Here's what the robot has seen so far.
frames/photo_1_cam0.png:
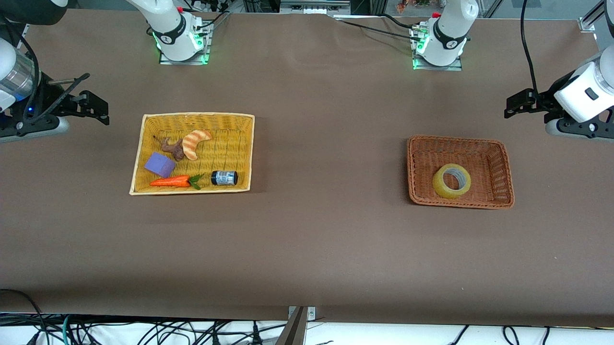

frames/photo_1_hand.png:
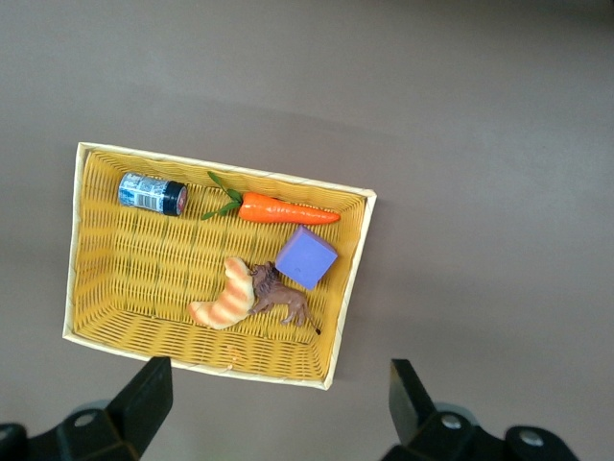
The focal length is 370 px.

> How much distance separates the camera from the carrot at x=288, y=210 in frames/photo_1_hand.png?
approx. 0.530m
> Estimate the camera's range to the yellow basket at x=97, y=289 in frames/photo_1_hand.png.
approx. 0.550m
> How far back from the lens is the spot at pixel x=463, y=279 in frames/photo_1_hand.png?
approx. 0.576m
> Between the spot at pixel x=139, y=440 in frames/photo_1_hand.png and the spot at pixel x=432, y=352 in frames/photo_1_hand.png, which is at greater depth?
the spot at pixel x=432, y=352 in frames/photo_1_hand.png
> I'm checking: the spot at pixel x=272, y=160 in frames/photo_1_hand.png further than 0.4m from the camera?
yes
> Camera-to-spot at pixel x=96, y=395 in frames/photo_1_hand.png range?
approx. 0.601m
